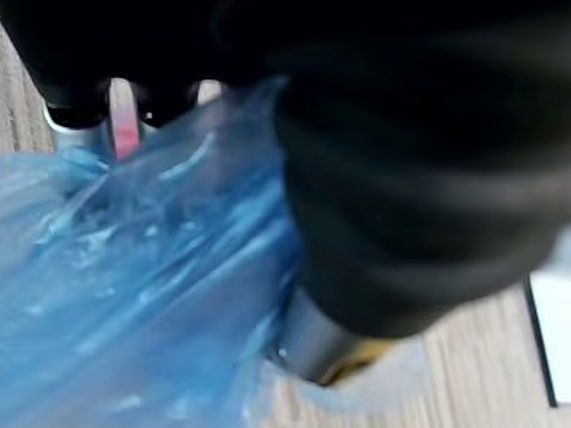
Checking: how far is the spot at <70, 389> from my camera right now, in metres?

0.102

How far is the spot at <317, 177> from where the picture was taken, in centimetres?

6.3

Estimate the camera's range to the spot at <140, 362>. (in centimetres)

10.4

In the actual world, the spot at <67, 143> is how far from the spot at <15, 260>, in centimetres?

3.4

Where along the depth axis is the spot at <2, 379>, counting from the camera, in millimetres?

104

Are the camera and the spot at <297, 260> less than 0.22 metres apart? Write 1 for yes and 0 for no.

1

